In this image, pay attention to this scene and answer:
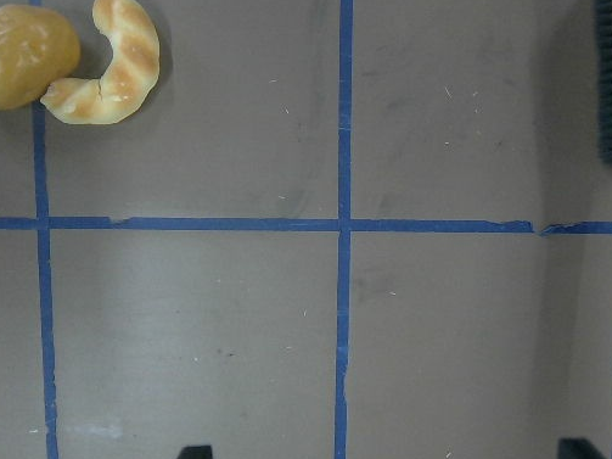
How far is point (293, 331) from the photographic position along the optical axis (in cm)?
46.6

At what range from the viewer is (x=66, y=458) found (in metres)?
0.485

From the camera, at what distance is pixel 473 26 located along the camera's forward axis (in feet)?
1.441

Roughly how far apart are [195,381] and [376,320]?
160 millimetres

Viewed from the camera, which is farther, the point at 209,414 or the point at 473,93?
the point at 209,414

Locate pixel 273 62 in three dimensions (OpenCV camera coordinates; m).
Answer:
(-0.025, -0.130, 0.450)

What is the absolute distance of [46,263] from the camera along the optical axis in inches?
18.58

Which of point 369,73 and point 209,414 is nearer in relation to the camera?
point 369,73

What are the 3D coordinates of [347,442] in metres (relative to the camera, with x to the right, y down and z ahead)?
(0.035, 0.181, 0.471)

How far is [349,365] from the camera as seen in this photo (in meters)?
0.466

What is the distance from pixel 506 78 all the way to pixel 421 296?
0.186 m

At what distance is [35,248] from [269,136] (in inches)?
8.31

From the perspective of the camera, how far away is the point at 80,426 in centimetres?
48.2

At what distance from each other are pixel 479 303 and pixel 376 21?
0.787 ft

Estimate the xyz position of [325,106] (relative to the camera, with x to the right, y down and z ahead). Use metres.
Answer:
(0.016, -0.097, 0.450)

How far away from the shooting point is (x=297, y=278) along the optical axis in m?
0.462

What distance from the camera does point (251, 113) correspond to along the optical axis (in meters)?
0.454

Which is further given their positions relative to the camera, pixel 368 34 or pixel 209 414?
pixel 209 414

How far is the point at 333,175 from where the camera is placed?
454 millimetres

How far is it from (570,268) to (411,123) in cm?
17.6

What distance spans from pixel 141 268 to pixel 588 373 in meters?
0.381
